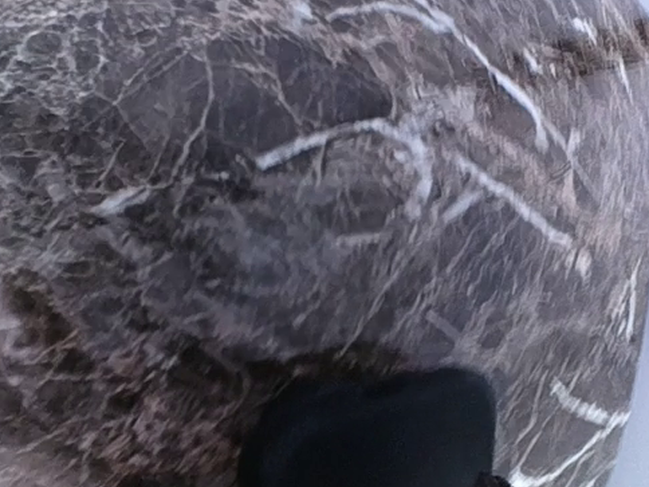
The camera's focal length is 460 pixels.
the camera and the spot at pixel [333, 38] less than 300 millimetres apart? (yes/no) Yes
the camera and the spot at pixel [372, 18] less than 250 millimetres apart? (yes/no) Yes
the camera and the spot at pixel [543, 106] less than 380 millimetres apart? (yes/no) Yes
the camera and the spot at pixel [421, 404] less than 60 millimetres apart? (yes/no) No
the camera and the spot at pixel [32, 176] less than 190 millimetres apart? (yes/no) Yes
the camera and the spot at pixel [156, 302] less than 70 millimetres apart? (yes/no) No
